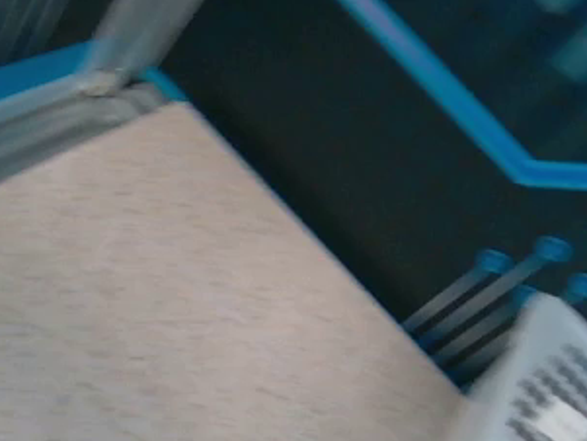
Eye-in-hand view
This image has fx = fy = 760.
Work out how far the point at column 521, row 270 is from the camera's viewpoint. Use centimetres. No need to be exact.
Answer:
around 58 cm
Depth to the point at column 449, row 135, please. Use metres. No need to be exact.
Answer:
around 0.56 m
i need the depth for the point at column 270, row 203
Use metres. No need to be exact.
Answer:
around 0.60 m
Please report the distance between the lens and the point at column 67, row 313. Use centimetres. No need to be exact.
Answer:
around 41 cm
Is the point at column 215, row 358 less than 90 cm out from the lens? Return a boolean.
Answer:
true
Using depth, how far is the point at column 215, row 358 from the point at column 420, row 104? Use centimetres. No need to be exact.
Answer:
around 24 cm
